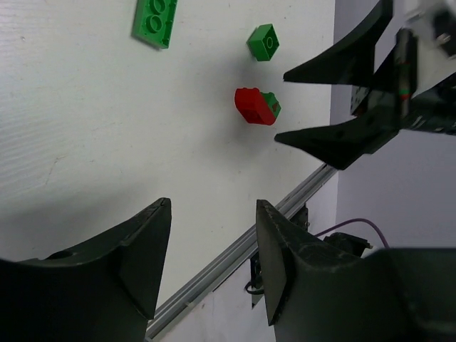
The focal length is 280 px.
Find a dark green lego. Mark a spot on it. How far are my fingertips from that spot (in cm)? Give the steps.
Where the fingertips would meet: at (212, 205), depth ~ 14.9 cm
Dark green lego: at (154, 18), depth ~ 24.2 cm
Forward = object depth - fingertip depth = 24.2 - 14.9 = 9.3 cm
Right of the fingertips ~ -5.4 cm
Down from the fingertips ~ -15.2 cm
Straight-line distance = sqrt(forward**2 + right**2 + down**2) = sqrt(9.3**2 + (-5.4)**2 + (-15.2)**2) = 18.6 cm
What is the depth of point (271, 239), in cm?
9.6
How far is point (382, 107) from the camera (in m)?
0.212
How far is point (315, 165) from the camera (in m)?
0.611
